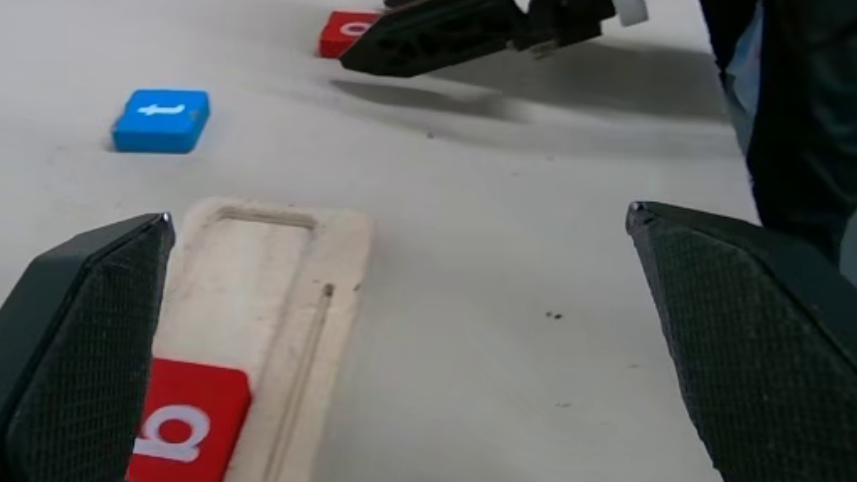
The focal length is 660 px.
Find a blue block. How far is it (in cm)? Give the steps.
Pixel: (163, 120)
Opposite edges: (118, 120), (205, 120)
Size in pixels = 205 - 118 = 87 px
Physical size ≈ 3.2 cm
Depth = focal length * physical size / size in pixels = 660 * 3.2 / 87 = 24.3 cm
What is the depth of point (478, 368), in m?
0.17
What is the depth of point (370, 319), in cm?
18.1
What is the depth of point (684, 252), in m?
0.09
